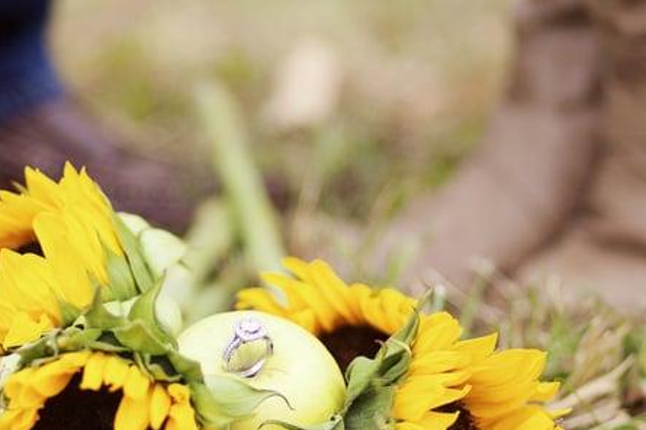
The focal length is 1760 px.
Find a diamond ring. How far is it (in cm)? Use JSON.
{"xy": [243, 339], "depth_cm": 73.2}
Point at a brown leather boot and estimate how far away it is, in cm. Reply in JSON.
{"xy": [50, 154], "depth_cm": 131.4}
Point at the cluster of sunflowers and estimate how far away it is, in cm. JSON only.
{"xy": [193, 398], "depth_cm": 70.4}
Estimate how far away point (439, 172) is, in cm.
143.1
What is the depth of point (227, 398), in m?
0.713
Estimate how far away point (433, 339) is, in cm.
73.8
